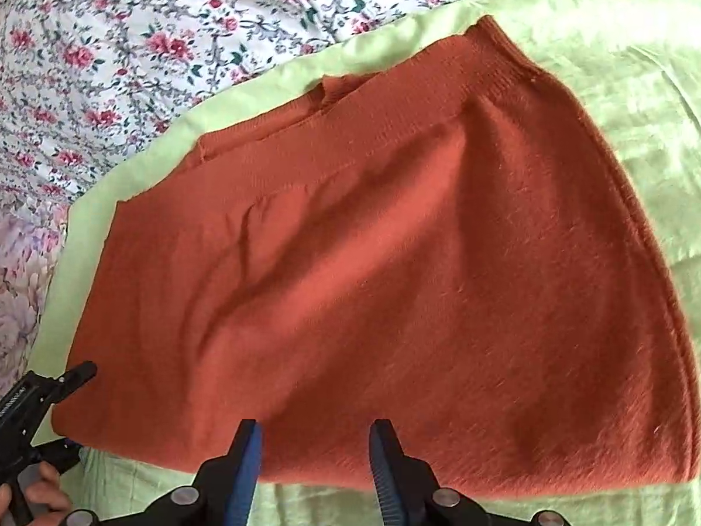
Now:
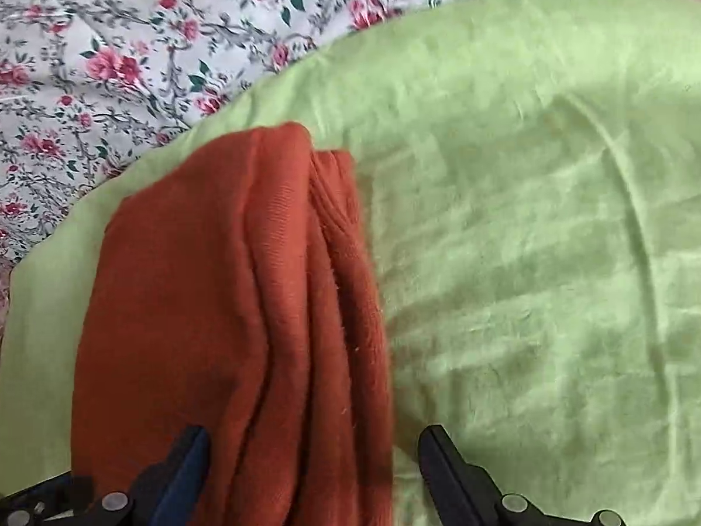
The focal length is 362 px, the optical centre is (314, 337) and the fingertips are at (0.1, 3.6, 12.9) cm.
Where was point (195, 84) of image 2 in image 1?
[357, 5]
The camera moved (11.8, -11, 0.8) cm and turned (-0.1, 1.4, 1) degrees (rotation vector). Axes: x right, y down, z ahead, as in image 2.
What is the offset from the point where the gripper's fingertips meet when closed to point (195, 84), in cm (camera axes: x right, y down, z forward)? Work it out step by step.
Match in image 1: (357, 5)
Lens distortion: too large to triangulate
Estimated depth ≈ 21.6 cm
Right of the camera ≈ -9.1 cm
Down from the camera ≈ -19.4 cm
Offset = (right, down, depth) − fingertips = (-9.1, -19.4, 21.6) − (0.1, 3.6, 12.9) = (-9.2, -23.0, 8.7) cm
Would closing now pinch that exact spot? no
